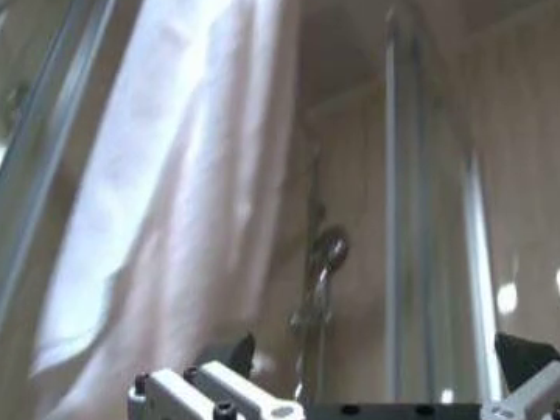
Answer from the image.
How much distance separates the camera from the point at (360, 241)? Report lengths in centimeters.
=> 143.0 centimeters
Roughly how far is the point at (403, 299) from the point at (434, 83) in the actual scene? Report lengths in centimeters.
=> 42.6 centimeters
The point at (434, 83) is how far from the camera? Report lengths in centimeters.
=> 104.2 centimeters
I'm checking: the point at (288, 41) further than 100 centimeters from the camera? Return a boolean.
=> false
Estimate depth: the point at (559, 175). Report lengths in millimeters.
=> 1128 millimeters
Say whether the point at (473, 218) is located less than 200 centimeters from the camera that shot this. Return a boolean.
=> true
